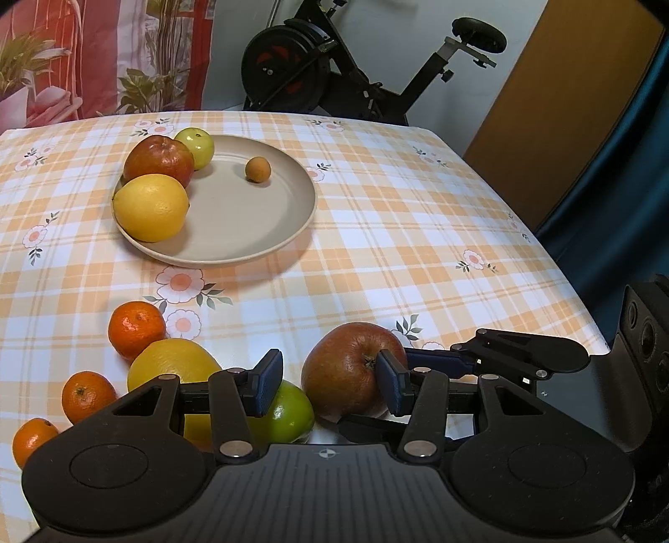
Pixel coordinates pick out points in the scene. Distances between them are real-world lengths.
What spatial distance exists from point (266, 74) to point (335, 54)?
34.7 cm

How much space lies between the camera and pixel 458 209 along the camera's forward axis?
40.5 cm

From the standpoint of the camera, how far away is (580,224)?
675 mm

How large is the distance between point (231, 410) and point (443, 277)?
276mm

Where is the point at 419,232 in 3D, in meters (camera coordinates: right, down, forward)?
(0.105, -0.059, 0.344)

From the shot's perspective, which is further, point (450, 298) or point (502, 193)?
point (502, 193)

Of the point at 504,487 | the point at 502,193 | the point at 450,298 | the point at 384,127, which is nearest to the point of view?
the point at 504,487

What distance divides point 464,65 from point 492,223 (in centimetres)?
109.5

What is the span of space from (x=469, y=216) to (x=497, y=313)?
165 millimetres

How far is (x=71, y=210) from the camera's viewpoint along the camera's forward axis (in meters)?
0.230

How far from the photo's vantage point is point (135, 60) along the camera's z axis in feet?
1.737

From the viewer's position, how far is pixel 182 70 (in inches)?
28.12

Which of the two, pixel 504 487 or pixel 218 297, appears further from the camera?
pixel 218 297

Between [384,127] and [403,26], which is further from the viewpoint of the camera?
[403,26]

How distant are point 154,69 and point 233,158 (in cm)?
64.8

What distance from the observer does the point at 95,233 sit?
225 millimetres

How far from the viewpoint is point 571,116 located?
1.751 feet

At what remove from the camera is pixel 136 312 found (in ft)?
0.546

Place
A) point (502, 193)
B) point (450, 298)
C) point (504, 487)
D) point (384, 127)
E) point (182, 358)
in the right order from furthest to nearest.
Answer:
1. point (502, 193)
2. point (384, 127)
3. point (450, 298)
4. point (182, 358)
5. point (504, 487)

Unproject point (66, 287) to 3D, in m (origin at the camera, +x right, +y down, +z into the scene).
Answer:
(-0.212, 0.003, 0.188)

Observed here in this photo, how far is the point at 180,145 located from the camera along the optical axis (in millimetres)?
240

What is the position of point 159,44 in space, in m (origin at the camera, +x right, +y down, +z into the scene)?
(-0.455, -0.648, 0.565)

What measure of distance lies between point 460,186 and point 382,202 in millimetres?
189
